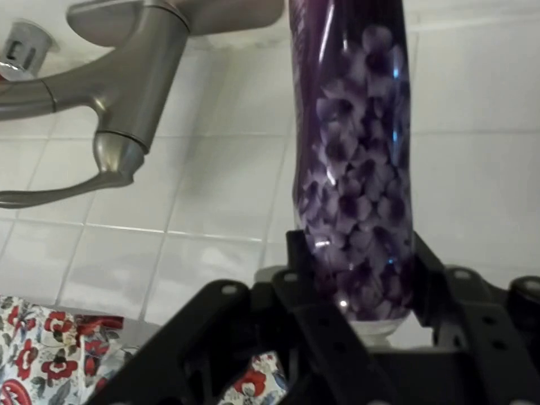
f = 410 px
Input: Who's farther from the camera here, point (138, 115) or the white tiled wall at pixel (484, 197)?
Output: point (138, 115)
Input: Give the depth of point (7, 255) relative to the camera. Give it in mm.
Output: 486
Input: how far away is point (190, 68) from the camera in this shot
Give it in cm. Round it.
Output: 47
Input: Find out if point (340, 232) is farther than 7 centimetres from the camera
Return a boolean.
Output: True
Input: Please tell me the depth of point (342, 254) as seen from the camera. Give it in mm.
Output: 143
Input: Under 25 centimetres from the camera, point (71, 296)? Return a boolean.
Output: False
